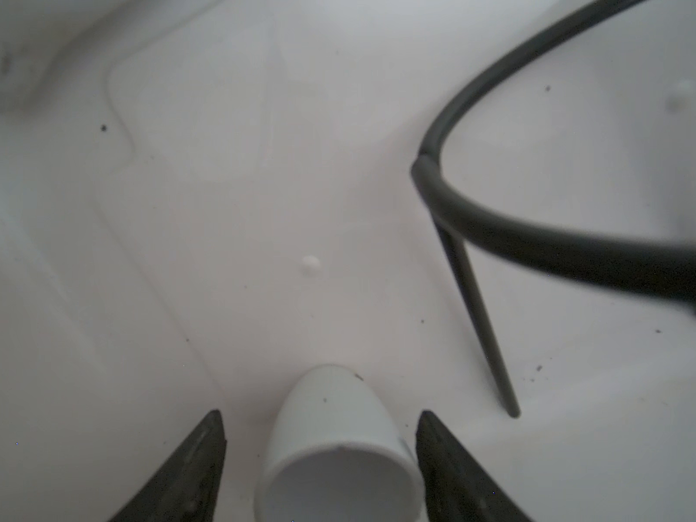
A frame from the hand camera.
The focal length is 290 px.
Looking at this photo, would you say the spot at pixel (x=306, y=295) is nearer to the camera than the spot at pixel (x=392, y=406)?
Yes.
What depth would a depth sensor at the camera report for the spot at pixel (x=112, y=145)? I need it in mm. No need to be exact. Spell it out.
Seventy-three millimetres.
Figure out the depth difference between the spot at pixel (x=78, y=410) and the closer spot at pixel (x=43, y=46)
I need it in mm. No need to be exact. Spell it out.
Forty-one millimetres.
depth from camera for the spot at pixel (x=503, y=463)
I need it in mm. No need to be exact. Spell it out.
One hundred forty millimetres.
Find the distance between the spot at pixel (x=112, y=145) and the spot at pixel (x=43, y=46). I need it in mm. No need to be exact. Spell it out.
Twenty-two millimetres.
What distance separates the spot at pixel (x=666, y=98) from the camera? I need it in mm. No need to be exact. Spell it out.
Eighty-nine millimetres.
Please determine how far apart the spot at pixel (x=503, y=463) and the spot at pixel (x=392, y=406) are. I need it in mm. No need to be exact. Spell it out.
Sixty-three millimetres.
